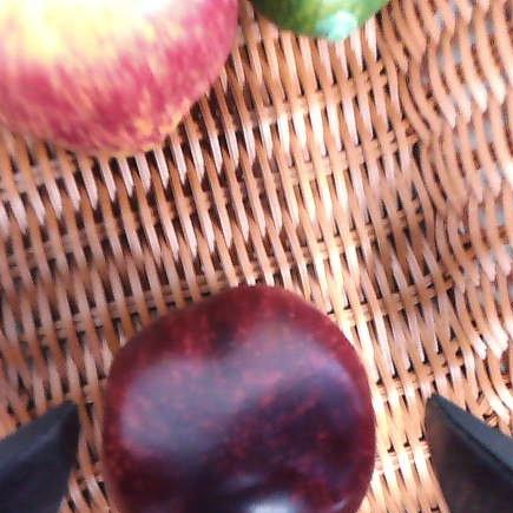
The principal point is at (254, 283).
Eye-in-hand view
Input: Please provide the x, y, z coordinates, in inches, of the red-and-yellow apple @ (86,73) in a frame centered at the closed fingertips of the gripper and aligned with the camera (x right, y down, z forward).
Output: [-1.3, -2.7, -1.0]
